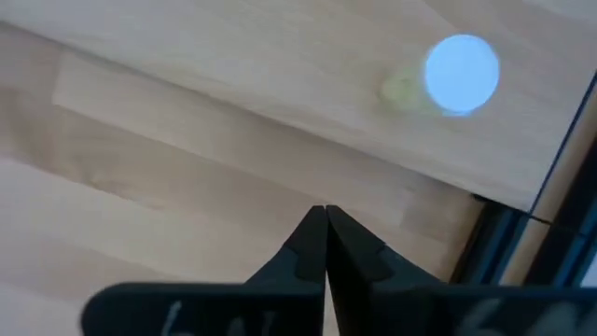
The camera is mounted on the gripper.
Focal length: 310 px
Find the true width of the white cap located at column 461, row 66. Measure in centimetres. 2.4
